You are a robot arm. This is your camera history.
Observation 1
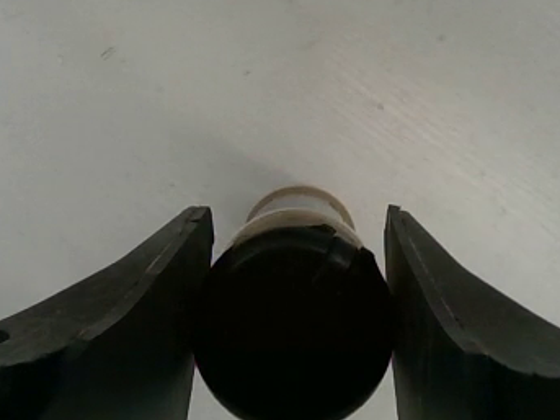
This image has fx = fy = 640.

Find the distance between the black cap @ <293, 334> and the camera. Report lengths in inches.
Approximately 4.7in
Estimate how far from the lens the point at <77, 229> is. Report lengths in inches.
Approximately 10.7in
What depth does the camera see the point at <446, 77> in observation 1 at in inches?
Approximately 10.3in
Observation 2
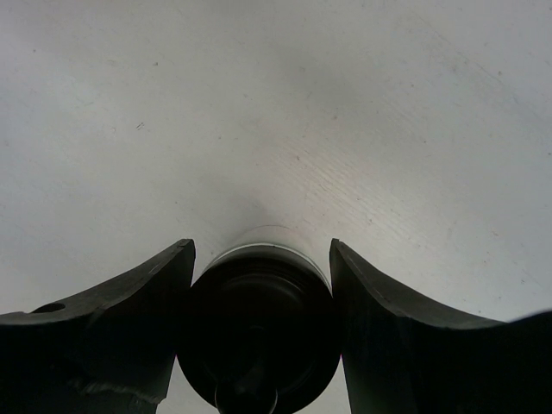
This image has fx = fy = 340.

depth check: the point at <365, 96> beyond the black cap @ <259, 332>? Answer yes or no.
Yes
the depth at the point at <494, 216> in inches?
Approximately 9.4in
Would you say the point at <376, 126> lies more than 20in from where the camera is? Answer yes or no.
No
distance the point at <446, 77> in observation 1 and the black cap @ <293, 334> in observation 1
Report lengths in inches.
Approximately 6.9in
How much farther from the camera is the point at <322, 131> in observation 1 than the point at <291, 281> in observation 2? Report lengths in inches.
5.6in
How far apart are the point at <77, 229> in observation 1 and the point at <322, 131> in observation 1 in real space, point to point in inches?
Approximately 4.3in
